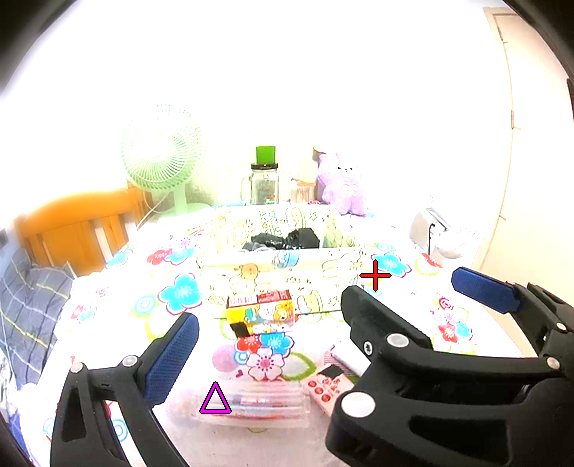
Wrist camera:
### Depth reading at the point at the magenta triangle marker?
17.3cm

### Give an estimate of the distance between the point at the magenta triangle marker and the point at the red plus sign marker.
30.2cm

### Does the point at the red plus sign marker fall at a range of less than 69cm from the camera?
yes

